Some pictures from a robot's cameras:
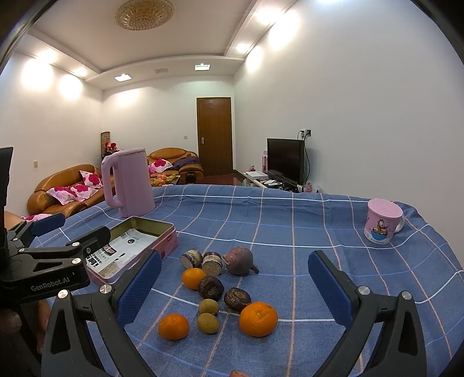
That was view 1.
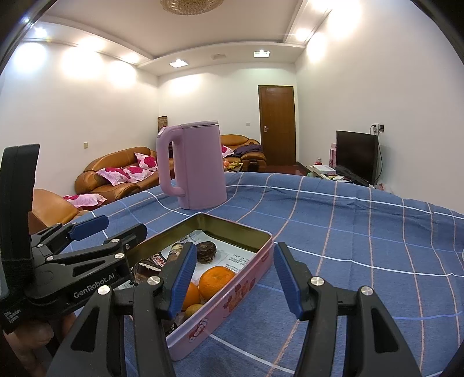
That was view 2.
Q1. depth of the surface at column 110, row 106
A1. 2327 millimeters

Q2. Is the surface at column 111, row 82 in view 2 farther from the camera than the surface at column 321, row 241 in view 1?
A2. yes

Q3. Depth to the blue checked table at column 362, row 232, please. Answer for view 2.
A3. 281 millimeters

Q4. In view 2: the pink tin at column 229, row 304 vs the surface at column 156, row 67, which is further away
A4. the surface at column 156, row 67

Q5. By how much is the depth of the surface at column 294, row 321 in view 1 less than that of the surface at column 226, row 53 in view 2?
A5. 2792 millimeters

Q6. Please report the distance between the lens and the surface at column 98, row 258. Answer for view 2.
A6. 102 millimeters

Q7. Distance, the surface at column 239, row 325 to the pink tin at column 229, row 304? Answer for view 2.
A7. 27 millimeters

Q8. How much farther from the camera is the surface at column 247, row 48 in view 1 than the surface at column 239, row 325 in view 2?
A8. 2379 millimeters

